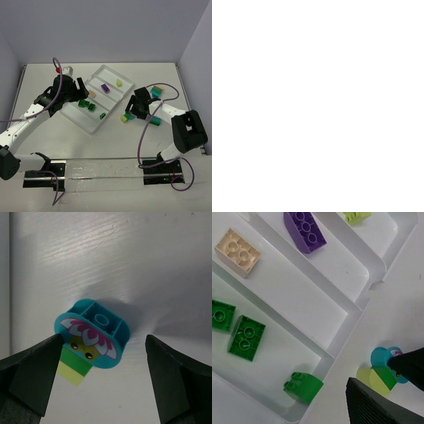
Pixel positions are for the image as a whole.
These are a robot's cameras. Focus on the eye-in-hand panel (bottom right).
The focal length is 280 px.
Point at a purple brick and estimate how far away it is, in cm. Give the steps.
Pixel: (304, 226)
Edge pixels: (290, 235), (315, 221)
Size in pixels = √((315 − 290)² + (235 − 221)²) = 29 px
Physical size ≈ 3.8 cm
Depth = focal length × physical size / size in pixels = 280 × 3.8 / 29 = 36.7 cm
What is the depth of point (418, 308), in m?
0.480
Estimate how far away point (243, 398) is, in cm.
35.0
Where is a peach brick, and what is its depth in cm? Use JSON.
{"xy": [238, 251], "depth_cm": 33.0}
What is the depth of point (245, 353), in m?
0.332
